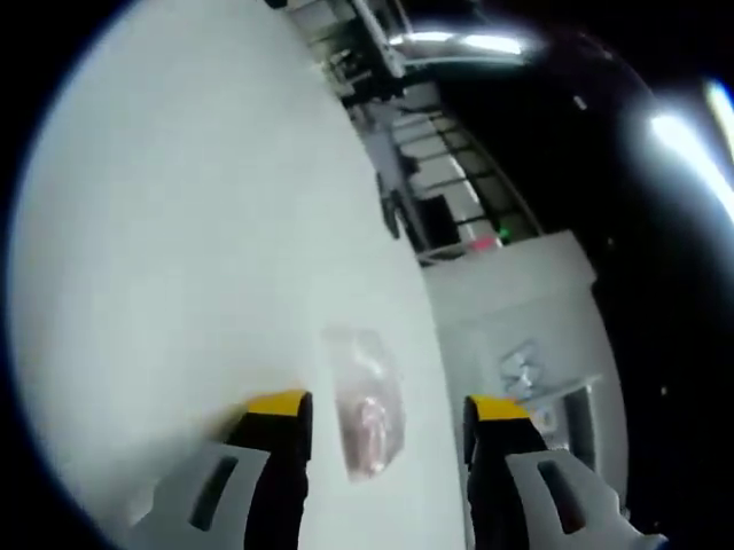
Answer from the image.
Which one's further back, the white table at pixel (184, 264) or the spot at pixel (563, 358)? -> spot at pixel (563, 358)
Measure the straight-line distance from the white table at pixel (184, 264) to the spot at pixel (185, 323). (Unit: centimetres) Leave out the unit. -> 2.4
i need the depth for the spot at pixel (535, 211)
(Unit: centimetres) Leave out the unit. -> 296.6
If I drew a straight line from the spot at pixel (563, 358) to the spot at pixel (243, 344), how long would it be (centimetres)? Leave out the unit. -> 281.8
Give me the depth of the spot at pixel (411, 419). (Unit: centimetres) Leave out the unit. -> 29.8
